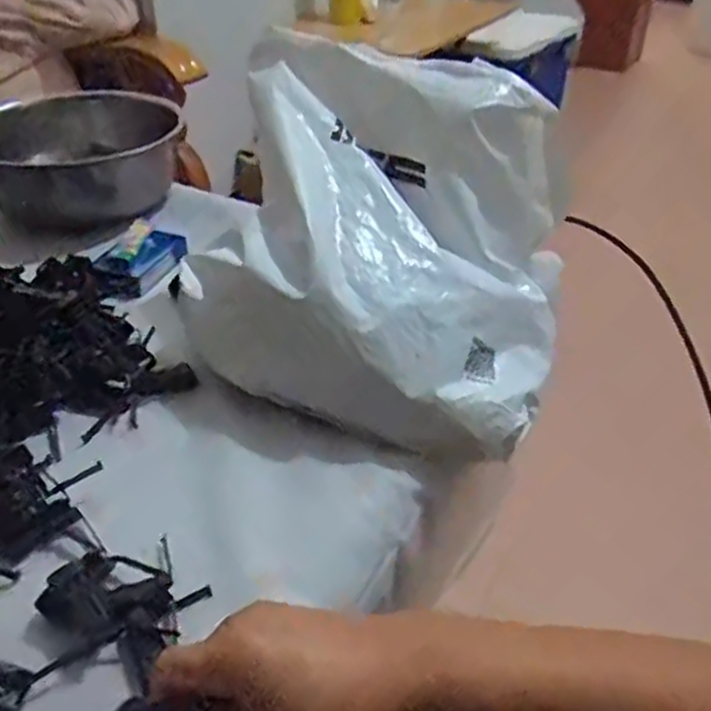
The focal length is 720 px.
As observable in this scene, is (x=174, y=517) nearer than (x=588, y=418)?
Yes

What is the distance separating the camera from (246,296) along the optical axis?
1.680 ft

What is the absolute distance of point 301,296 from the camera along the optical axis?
1.596ft

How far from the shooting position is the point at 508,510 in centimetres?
104.5

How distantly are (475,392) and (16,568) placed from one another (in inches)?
12.34

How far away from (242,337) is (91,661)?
0.764 ft

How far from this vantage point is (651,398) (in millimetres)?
838

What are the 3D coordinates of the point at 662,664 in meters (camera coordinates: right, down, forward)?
(0.140, 0.141, 0.328)

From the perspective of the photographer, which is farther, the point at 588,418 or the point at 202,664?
the point at 588,418

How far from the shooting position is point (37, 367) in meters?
0.533

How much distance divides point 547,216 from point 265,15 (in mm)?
1521

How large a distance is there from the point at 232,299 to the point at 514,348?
21.1 centimetres

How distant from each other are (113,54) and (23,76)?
0.196 meters

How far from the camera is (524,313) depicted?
0.545 meters

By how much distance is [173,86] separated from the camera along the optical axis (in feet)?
5.008

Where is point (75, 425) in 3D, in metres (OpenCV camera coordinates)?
(-0.205, 0.051, 0.524)

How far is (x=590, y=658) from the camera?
1.072ft

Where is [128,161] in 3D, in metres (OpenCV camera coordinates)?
(-0.251, -0.214, 0.794)

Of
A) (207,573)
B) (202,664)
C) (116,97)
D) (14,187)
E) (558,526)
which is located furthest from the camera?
(558,526)

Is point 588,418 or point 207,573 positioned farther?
point 588,418

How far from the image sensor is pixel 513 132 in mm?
563

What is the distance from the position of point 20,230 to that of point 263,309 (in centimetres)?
41.3

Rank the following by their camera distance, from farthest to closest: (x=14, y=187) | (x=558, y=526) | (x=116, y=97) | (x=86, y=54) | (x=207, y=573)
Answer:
(x=86, y=54) → (x=558, y=526) → (x=116, y=97) → (x=14, y=187) → (x=207, y=573)
